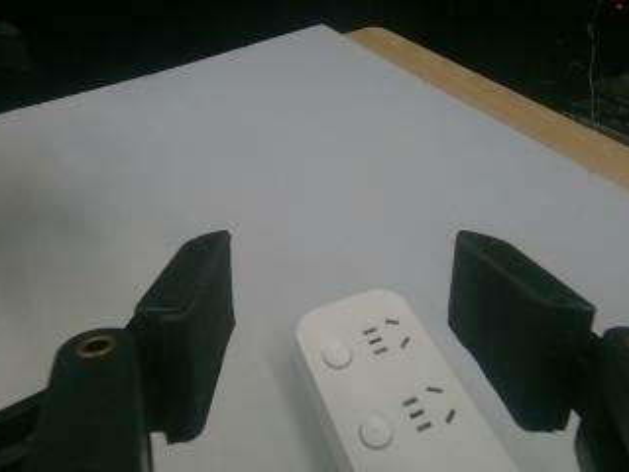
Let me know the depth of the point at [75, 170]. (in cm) 36.7 centimetres
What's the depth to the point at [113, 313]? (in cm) 27.0 centimetres
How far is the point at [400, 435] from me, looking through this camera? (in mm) 195 millimetres
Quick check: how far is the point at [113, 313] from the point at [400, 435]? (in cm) 18.9 centimetres
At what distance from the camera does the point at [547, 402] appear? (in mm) 77 millimetres
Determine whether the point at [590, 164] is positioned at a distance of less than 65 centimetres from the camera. Yes
